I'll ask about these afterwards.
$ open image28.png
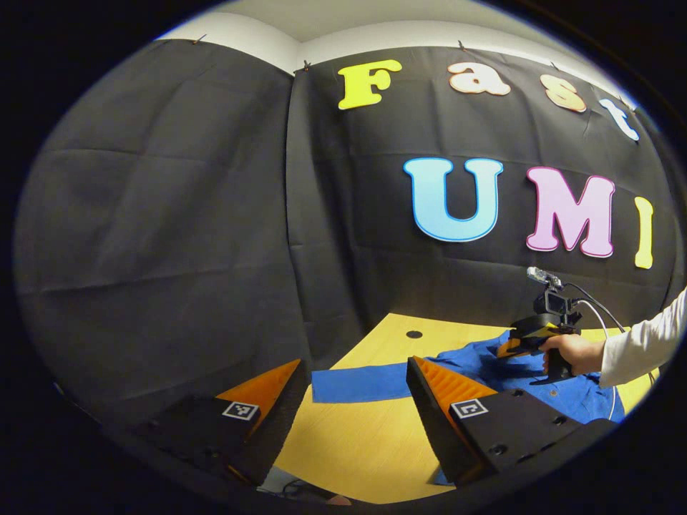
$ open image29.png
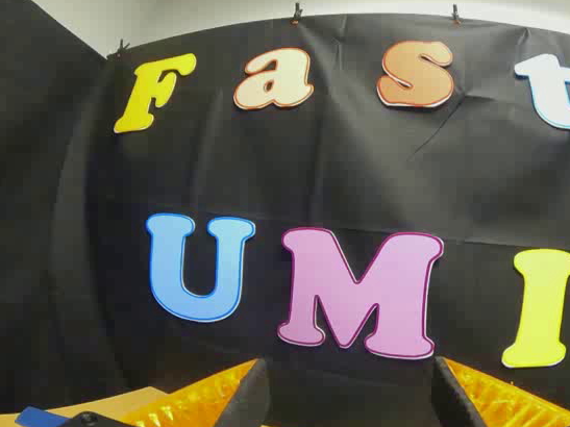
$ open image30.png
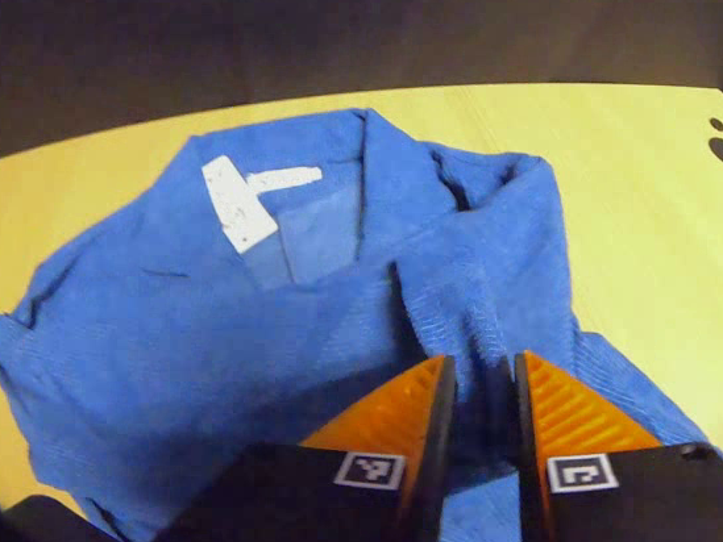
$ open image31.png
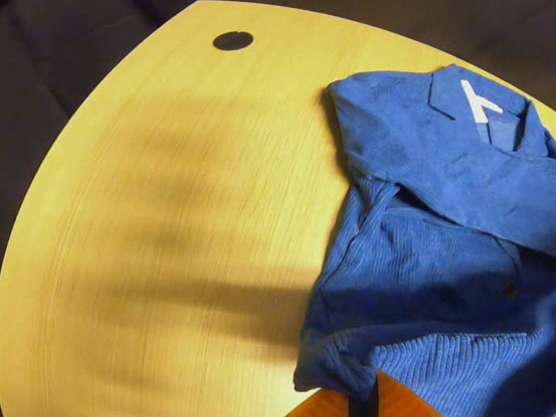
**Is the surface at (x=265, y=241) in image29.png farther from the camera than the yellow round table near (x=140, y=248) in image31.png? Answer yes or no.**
yes

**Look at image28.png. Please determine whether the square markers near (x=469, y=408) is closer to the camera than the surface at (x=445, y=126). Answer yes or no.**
yes

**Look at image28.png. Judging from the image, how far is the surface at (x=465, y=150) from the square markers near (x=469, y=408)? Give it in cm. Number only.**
80.3

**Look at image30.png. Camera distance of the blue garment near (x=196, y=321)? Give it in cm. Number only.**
23.8

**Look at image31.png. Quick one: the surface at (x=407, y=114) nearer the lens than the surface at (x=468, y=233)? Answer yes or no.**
no

